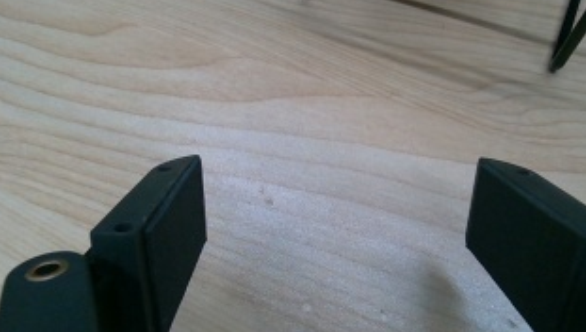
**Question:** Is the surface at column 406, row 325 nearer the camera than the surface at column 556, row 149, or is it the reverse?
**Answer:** surface at column 406, row 325

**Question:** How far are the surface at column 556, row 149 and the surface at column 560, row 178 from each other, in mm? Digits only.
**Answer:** 11

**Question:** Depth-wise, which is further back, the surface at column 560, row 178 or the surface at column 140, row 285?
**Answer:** surface at column 560, row 178

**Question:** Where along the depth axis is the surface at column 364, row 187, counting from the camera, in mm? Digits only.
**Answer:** 129

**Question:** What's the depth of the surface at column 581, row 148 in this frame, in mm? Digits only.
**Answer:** 132

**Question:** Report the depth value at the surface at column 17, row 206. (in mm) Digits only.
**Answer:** 132

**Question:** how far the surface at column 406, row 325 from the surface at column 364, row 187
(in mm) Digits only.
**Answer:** 42

